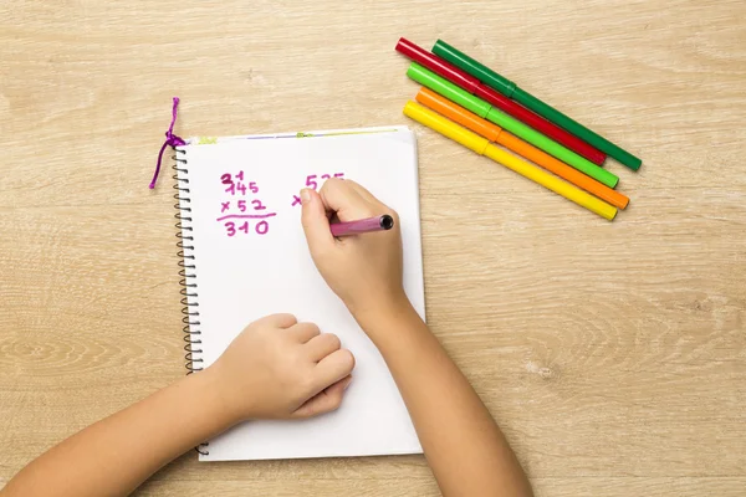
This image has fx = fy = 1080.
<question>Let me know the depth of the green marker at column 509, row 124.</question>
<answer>68.6 centimetres from the camera.</answer>
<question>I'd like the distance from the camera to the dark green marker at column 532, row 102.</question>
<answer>68.0 centimetres, roughly.</answer>
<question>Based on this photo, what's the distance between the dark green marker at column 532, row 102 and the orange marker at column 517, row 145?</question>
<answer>About 2.9 centimetres.</answer>
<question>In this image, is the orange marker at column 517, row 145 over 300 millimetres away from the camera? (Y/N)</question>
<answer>Y</answer>
